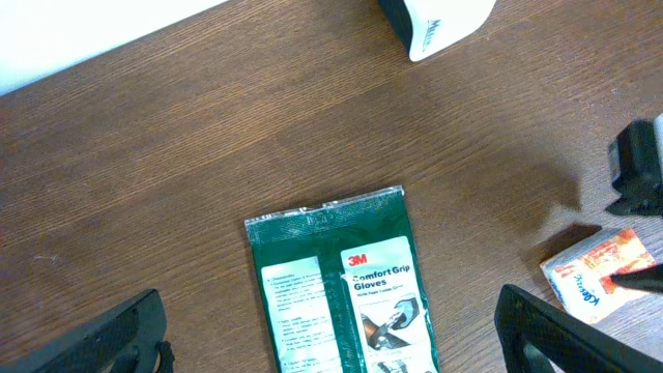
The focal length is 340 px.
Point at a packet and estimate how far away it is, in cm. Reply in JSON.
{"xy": [344, 296], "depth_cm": 28.4}
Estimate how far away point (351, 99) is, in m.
0.326
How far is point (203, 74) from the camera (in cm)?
33.0
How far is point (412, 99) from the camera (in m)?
0.326
